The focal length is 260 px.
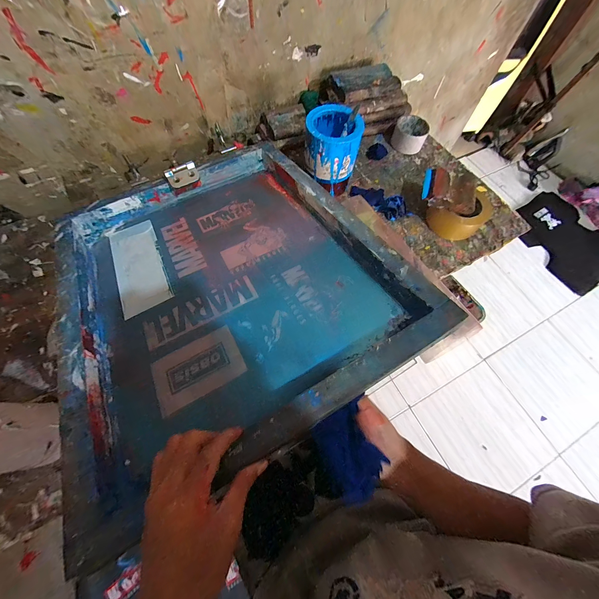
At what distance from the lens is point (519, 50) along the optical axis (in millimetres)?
1250

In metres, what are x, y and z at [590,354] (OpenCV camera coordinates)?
(1.278, 0.243, 1.146)

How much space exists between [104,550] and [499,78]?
2131mm

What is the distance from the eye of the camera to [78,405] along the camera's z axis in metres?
0.293

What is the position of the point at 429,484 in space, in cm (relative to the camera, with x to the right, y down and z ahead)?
(15.7, 22.3, 31.5)

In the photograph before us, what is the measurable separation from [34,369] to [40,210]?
383 millimetres

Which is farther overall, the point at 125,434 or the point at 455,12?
the point at 455,12

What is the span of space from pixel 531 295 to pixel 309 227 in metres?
1.327

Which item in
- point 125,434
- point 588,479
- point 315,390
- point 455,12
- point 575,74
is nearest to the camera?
point 315,390

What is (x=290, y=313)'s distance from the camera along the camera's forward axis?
379 millimetres

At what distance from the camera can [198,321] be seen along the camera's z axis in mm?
384

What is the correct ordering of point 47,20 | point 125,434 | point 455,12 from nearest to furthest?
point 125,434 < point 47,20 < point 455,12

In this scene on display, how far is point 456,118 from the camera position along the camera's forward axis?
1.041m

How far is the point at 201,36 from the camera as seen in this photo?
0.485 m

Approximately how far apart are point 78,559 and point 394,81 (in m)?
0.952

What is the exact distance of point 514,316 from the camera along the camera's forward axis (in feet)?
3.971

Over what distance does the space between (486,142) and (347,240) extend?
1869 mm

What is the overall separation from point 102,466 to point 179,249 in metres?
0.335

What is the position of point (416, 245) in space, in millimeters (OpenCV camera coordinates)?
(250, -115, 559)

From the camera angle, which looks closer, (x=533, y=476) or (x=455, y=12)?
(x=455, y=12)

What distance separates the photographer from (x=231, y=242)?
47.2 cm

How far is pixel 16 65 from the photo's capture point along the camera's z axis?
0.413m
